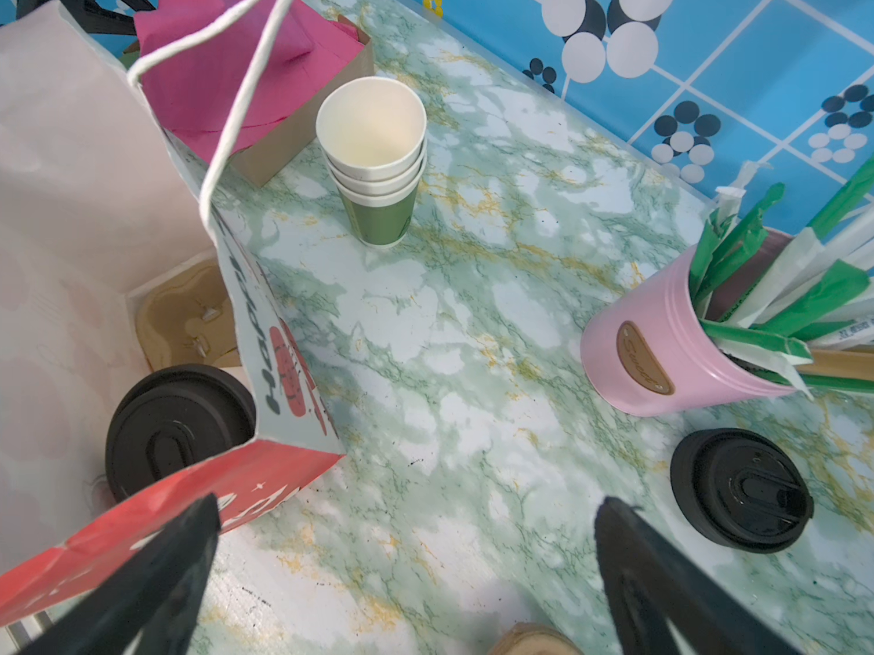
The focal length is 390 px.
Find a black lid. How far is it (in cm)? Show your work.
Pixel: (739, 487)
Endpoints: (703, 534), (775, 446)
Apparent size = √((775 − 703)² + (534 − 446)²) = 114 px
Real size ≈ 9.0 cm
Distance from the camera = focal length × real size ÷ apparent size = 390 × 9.0 ÷ 114 = 30.8 cm
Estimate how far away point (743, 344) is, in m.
0.21
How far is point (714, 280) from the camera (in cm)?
24.1
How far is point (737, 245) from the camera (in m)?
0.21
